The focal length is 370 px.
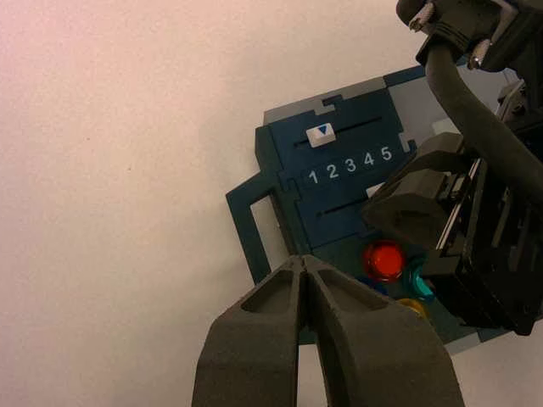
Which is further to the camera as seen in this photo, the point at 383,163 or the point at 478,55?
the point at 383,163

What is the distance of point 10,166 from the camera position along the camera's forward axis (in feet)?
1.139

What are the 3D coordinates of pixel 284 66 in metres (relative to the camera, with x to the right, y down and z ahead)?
(0.014, -0.139, 0.371)

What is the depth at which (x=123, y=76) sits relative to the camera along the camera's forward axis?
1.184 ft

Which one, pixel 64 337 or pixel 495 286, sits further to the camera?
pixel 64 337

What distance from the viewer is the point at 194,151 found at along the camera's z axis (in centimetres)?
35.7

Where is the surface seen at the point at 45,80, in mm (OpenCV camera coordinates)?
(-218, -120, 357)

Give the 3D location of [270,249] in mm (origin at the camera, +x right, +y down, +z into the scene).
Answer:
(-1, 43, 344)

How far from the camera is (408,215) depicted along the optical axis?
0.717 ft

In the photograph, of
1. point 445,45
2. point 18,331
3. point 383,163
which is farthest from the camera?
point 18,331

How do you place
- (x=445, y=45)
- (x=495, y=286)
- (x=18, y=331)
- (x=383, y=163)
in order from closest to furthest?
(x=445, y=45) → (x=495, y=286) → (x=383, y=163) → (x=18, y=331)

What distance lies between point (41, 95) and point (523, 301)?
0.411m

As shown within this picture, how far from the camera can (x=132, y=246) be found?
0.346m

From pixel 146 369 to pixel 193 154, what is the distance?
0.204 m

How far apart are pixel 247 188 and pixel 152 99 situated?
0.529 feet

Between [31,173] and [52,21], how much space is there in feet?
0.500

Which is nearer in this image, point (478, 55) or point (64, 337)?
point (478, 55)

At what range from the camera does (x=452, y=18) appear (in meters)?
0.106

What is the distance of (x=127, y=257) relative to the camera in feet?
1.130

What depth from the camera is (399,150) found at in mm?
280

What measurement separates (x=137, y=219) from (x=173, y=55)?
0.166 meters

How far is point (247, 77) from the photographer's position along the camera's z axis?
14.47 inches

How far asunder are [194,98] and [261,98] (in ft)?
0.216
